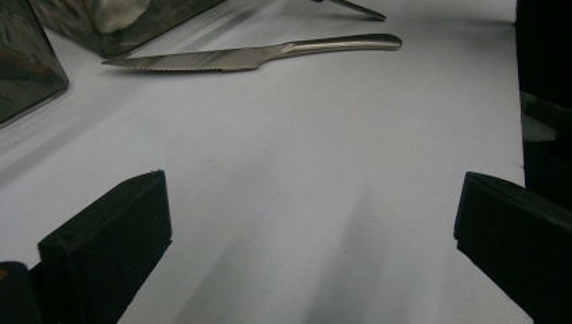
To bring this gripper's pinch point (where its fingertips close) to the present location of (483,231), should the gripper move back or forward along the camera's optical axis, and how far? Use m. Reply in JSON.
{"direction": "back", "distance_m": 0.038}

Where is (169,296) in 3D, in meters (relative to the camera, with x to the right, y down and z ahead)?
(-0.045, 0.052, 0.112)

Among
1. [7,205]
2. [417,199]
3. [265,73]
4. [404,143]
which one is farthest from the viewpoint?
[265,73]

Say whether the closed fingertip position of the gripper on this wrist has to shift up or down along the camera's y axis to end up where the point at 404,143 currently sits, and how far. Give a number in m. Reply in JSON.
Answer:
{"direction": "up", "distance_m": 0.019}

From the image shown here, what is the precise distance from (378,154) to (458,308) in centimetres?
8.6

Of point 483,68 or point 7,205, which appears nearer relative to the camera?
point 7,205

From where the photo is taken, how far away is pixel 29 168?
13.6cm

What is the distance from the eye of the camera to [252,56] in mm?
211

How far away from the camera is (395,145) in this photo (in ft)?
0.601

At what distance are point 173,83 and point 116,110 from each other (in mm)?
38

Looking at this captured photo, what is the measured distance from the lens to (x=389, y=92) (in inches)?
8.52

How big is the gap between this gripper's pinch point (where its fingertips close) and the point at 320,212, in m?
0.037

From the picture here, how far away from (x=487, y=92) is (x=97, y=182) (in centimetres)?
28.0

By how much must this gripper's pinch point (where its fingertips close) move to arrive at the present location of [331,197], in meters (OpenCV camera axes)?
(0.014, 0.011, 0.038)

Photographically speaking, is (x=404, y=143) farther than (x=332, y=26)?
No

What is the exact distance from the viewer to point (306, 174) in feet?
0.519

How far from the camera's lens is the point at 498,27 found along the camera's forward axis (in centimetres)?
32.2

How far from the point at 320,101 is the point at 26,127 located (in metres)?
0.165

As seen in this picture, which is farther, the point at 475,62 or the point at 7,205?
the point at 475,62

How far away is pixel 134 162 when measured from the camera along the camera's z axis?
146 millimetres

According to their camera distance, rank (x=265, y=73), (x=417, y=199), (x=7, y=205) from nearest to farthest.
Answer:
(x=7, y=205) → (x=417, y=199) → (x=265, y=73)

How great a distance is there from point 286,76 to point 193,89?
6.5cm

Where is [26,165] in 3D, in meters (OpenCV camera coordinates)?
(-0.122, 0.001, 0.136)

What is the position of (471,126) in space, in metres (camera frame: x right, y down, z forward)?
(0.132, -0.026, 0.207)

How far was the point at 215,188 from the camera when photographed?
14.5cm

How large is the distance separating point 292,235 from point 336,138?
71 mm

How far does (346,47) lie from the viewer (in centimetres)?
24.0
